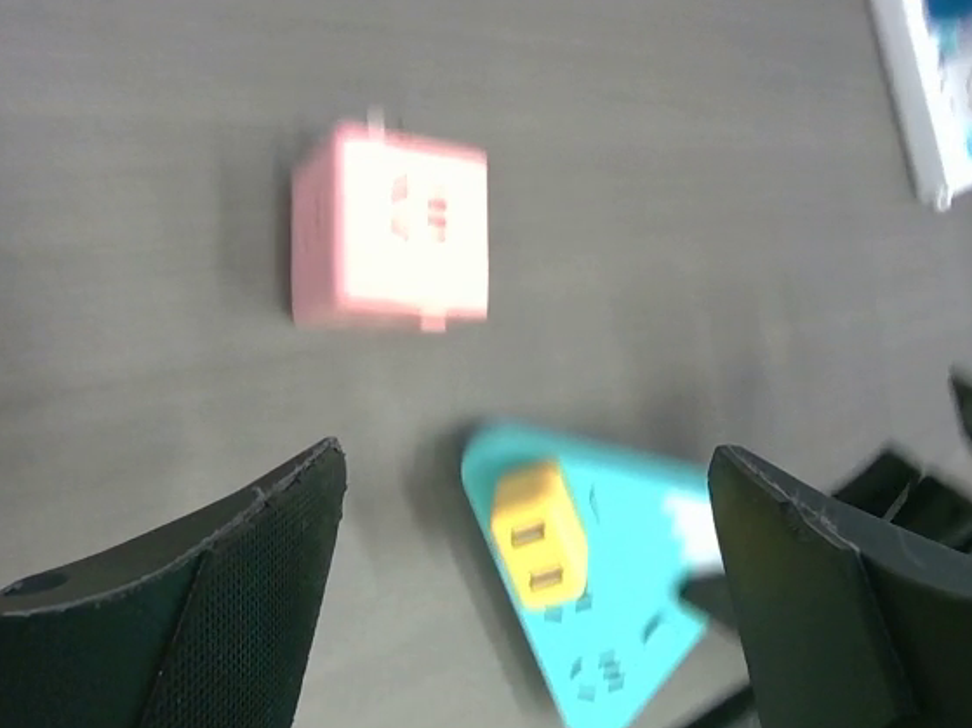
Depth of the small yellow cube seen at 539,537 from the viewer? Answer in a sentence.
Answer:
The estimated depth of the small yellow cube seen at 539,537 from the camera is 24.3 centimeters.
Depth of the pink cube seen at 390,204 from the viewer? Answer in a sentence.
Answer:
The estimated depth of the pink cube seen at 390,204 from the camera is 23.6 centimeters.
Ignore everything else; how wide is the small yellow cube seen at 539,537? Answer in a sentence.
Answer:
To fit around the small yellow cube seen at 539,537, the fingers should spread 3.2 centimeters.
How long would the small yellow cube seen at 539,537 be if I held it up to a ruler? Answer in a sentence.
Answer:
Along its longest axis, the small yellow cube seen at 539,537 measures 5.2 centimeters.
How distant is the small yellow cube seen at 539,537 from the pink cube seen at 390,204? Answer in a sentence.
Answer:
A string stretched from the pink cube seen at 390,204 to the small yellow cube seen at 539,537 would measure 12.8 centimeters.
